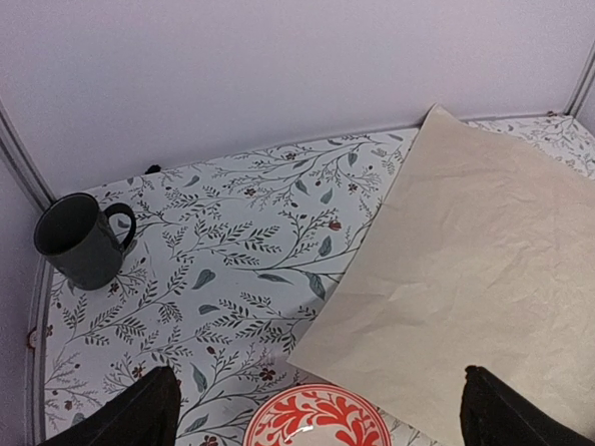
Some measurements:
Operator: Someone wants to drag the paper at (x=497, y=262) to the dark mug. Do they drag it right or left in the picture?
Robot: Left
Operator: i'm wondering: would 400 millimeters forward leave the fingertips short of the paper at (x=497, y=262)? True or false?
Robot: False
